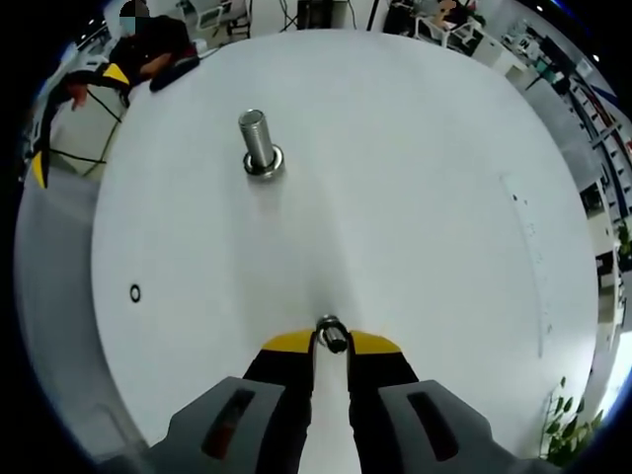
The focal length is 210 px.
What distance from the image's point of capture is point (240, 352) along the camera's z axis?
0.142 meters

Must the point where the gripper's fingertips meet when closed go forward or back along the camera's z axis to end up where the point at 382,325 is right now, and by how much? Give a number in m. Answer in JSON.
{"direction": "forward", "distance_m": 0.029}

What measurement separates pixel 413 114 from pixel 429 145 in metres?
0.055

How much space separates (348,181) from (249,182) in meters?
0.089

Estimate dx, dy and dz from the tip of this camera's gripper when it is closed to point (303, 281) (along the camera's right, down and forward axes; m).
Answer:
(-0.019, -0.031, 0.034)

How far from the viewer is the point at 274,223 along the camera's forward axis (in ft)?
0.555

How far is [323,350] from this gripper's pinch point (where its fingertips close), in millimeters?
31

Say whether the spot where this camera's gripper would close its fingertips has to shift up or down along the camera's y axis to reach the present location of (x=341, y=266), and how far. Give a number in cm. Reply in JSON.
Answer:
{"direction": "up", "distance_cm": 4.3}

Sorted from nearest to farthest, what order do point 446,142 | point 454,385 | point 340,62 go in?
point 454,385
point 446,142
point 340,62

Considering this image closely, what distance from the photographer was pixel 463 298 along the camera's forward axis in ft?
0.537

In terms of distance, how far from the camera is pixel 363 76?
230 millimetres

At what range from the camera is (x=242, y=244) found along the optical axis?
16.3cm

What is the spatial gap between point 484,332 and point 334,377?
160 mm

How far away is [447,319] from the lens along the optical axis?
0.519 feet

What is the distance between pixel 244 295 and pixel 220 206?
81mm

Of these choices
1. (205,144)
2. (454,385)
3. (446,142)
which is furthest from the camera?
(446,142)

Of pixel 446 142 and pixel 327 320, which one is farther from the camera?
pixel 446 142

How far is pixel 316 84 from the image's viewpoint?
217 mm

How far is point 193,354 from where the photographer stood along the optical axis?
0.450ft

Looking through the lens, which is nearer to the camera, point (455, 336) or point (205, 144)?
point (455, 336)

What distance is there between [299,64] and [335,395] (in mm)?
406

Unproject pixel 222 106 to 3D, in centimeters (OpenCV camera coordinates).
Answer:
(-12.7, -17.2, 20.2)

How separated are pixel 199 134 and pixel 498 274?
37.3 cm

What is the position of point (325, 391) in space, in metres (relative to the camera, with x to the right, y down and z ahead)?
(0.001, 0.120, 0.139)

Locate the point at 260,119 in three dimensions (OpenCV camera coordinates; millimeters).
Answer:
(-42, -80, 117)

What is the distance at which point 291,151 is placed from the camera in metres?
0.187

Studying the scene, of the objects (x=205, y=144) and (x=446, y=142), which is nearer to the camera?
(x=205, y=144)
